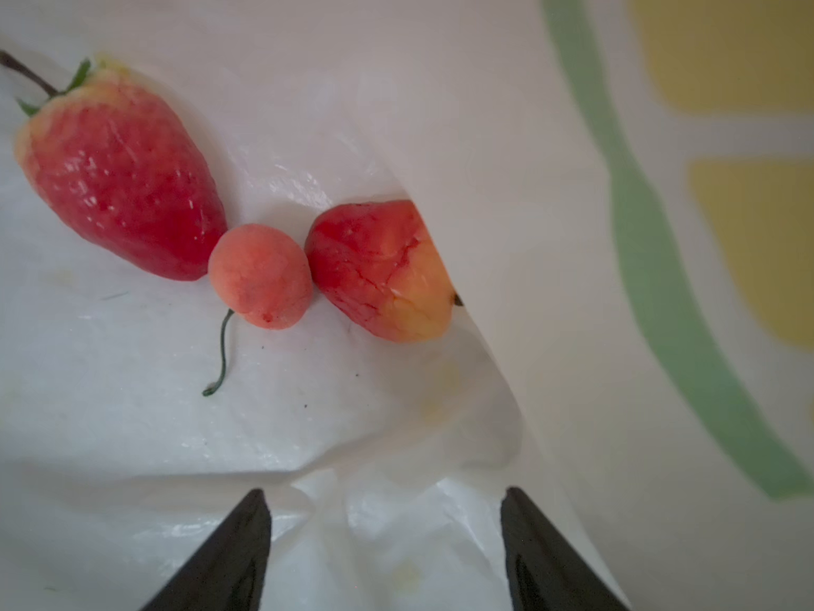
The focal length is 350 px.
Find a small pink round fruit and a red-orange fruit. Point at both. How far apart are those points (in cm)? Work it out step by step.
Small pink round fruit: pixel (261, 277), depth ≈ 13.0 cm
Red-orange fruit: pixel (378, 267), depth ≈ 14.3 cm
Offset in the image plane ≈ 4.3 cm
Depth offset = 14.3 - 13.0 = 1.3 cm
Straight-line distance = sqrt(offset in the image plane^2 + depth offset^2) = sqrt(4.3^2 + 1.3^2) = 4.5 cm
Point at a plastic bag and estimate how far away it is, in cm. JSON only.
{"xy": [116, 437], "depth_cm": 14.2}
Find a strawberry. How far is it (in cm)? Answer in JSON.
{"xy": [121, 175], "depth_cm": 12.9}
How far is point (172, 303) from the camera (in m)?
0.155
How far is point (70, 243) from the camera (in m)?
0.153
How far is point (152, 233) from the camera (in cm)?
13.7
